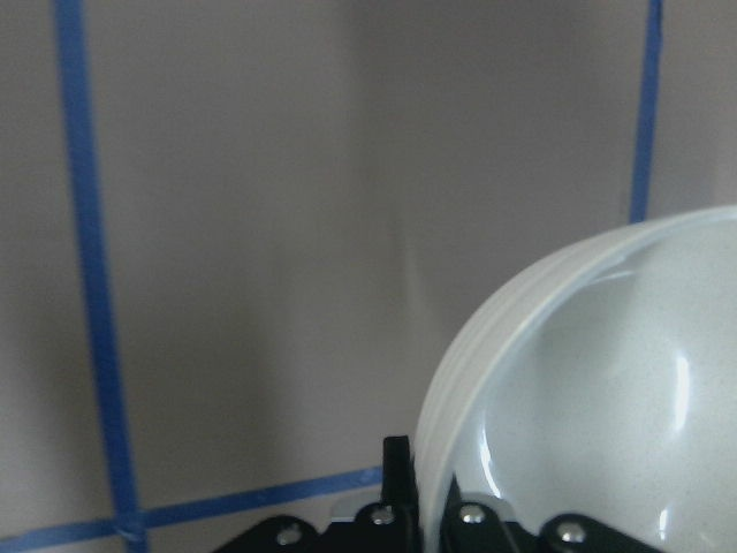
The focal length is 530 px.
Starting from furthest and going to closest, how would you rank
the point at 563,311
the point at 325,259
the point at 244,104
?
the point at 325,259, the point at 244,104, the point at 563,311

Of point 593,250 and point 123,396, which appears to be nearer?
point 593,250

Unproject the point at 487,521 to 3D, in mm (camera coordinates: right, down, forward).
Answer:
(24, 50, 111)

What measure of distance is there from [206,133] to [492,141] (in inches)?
4.71

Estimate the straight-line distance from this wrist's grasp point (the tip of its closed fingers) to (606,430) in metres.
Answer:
0.085

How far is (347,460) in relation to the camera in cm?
24.8

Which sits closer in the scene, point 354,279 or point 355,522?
point 355,522

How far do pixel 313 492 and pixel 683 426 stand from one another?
15.7 centimetres

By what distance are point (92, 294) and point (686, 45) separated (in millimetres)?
283

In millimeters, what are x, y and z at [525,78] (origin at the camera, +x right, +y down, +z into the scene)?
(67, -87, 232)

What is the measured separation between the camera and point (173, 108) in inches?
7.85

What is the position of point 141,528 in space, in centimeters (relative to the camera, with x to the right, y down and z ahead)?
(-9.9, 10.8, 23.0)

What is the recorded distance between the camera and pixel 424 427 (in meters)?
0.133

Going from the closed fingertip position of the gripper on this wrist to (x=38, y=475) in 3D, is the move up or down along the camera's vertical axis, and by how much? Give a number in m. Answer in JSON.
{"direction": "down", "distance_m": 0.022}

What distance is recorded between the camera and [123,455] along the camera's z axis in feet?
0.727

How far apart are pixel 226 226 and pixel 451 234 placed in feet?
0.318

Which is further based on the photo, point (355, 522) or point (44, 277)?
point (44, 277)

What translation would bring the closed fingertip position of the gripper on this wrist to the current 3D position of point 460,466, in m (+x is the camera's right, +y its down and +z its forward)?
(0.018, 0.007, 0.024)

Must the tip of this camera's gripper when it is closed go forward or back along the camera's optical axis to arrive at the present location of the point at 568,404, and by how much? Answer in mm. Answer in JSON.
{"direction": "forward", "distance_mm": 37}

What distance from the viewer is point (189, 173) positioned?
0.206m

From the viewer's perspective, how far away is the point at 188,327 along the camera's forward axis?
0.217m

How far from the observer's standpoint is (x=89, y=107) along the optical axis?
0.192 meters

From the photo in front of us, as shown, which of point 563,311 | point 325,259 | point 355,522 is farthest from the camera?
point 325,259

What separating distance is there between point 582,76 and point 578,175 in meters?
0.044

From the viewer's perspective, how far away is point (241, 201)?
0.697ft

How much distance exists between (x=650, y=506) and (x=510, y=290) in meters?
0.123

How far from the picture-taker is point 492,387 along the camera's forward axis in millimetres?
114
